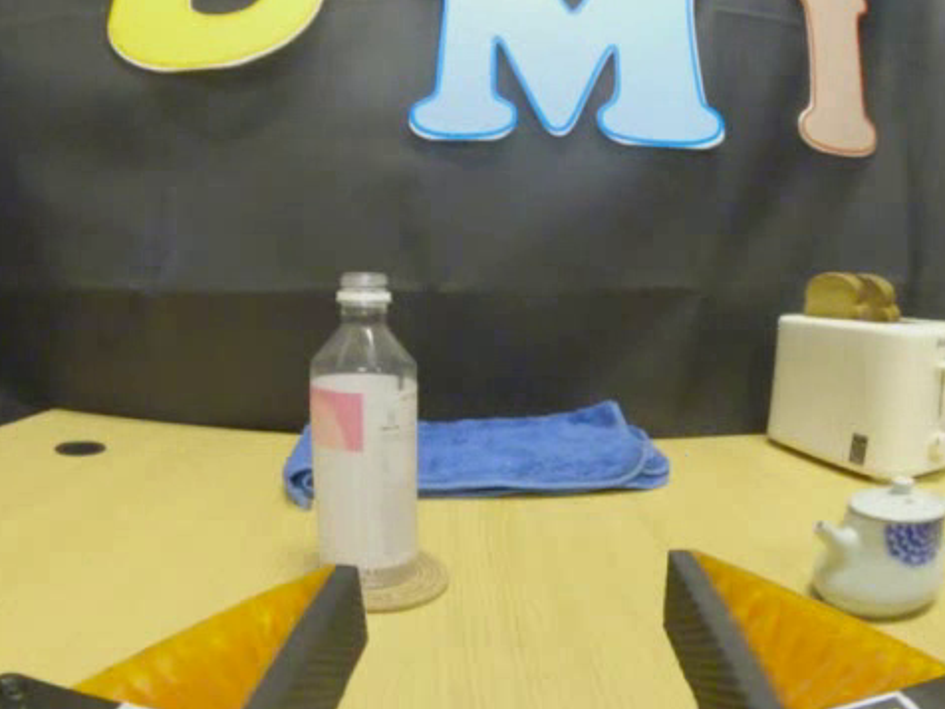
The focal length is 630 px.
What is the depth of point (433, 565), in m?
0.393
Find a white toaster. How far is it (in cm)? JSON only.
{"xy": [868, 394], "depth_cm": 53.2}
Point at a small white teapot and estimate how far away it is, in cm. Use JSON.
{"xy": [878, 576], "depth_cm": 27.0}
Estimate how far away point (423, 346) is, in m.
0.707
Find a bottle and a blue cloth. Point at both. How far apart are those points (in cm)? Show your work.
Bottle: at (358, 368), depth: about 34.9 cm
Blue cloth: at (560, 453), depth: about 58.6 cm
Offset in the image plane: about 18.9 cm
Depth offset = 58.6 - 34.9 = 23.7 cm
Total distance = sqrt(offset in the image plane^2 + depth offset^2) = sqrt(18.9^2 + 23.7^2) = 30.3 cm
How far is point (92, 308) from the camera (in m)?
0.686
